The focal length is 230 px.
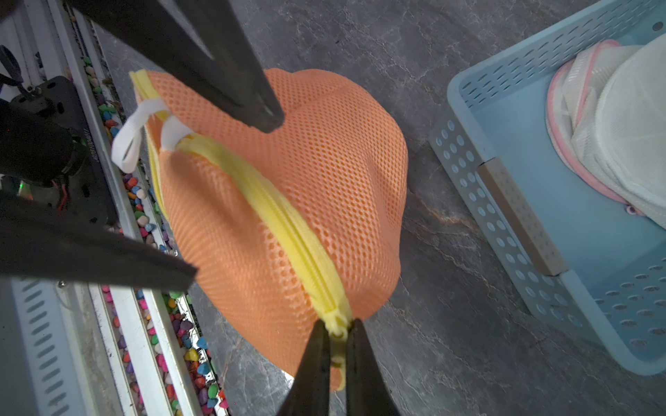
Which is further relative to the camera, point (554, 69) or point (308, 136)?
point (554, 69)

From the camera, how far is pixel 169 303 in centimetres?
25.1

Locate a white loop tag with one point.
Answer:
(126, 140)

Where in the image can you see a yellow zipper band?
(288, 223)

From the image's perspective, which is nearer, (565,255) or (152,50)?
(152,50)

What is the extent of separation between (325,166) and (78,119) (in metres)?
0.342

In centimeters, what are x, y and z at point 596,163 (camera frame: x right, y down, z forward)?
(24.4, -3.4, 21.7)

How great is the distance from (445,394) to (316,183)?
22.3 cm

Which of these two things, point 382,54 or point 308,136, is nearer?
point 308,136

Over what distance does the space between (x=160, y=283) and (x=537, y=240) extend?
201mm

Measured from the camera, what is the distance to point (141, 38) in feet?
0.200

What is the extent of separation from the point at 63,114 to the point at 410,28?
1.392 ft

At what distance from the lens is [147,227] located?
26.2 cm

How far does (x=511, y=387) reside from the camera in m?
0.208

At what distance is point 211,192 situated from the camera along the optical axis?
95 millimetres

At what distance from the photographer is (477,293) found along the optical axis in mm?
224

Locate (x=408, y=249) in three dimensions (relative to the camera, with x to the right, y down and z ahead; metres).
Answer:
(0.074, 0.045, 0.235)

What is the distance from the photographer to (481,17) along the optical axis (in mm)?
285

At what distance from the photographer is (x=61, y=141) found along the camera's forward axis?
253 millimetres
